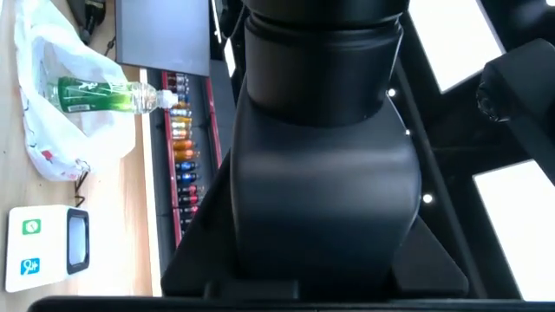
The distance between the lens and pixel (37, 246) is 0.335 m.
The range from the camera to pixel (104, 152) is 0.602 m.
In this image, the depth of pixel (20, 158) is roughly 0.387 m.
